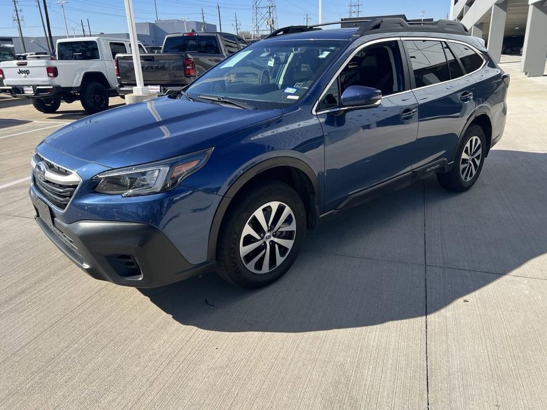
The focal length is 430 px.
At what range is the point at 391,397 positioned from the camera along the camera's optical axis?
220 centimetres

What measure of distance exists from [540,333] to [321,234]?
1884 mm

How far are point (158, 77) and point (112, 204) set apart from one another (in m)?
8.20

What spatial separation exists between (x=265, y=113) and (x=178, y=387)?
1.78 m

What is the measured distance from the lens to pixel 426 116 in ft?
13.1

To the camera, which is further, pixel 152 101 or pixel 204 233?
pixel 152 101

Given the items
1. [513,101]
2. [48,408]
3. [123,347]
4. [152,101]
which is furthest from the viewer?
[513,101]

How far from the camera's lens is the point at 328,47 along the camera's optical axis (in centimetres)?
351

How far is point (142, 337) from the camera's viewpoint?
2.70 metres

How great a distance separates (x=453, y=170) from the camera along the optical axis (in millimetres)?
4688

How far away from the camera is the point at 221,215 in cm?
263

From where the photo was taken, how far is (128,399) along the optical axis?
2.23m

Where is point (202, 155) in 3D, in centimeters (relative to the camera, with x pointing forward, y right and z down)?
(254, -42, -29)

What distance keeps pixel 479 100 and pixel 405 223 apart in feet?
5.46

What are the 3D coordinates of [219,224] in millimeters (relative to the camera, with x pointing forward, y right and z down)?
(2643, -332, 121)

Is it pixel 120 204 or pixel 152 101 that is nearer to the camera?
pixel 120 204

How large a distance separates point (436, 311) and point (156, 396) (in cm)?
182

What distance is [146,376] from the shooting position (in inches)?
93.5

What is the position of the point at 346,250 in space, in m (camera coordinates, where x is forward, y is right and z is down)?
(3.70, 0.63, 0.39)

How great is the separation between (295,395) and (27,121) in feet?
37.3

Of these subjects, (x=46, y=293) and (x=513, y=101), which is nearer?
(x=46, y=293)

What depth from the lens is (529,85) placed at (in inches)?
589

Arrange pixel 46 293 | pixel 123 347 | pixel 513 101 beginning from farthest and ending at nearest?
pixel 513 101
pixel 46 293
pixel 123 347
